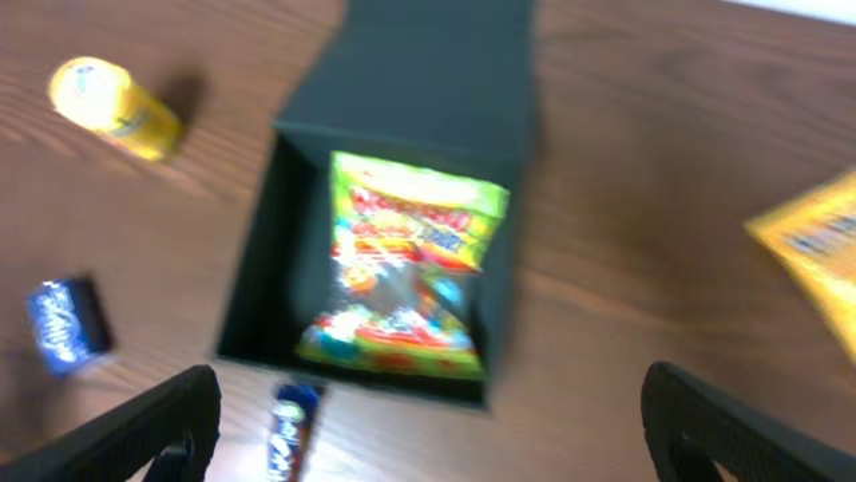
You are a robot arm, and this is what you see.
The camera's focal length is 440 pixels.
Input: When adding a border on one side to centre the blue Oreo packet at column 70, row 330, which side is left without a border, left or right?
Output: Right.
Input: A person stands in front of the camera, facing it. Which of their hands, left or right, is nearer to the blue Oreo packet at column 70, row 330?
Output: Right.
